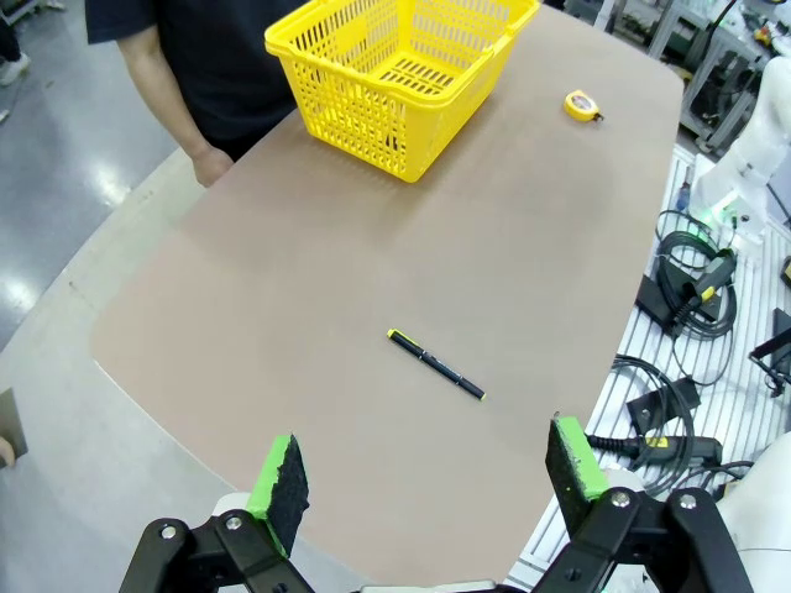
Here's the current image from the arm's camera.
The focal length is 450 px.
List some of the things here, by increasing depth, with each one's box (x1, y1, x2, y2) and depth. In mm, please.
1. yellow plastic basket: [266, 0, 539, 182], 433 mm
2. black pen: [387, 329, 486, 400], 511 mm
3. yellow tape measure: [564, 90, 603, 121], 698 mm

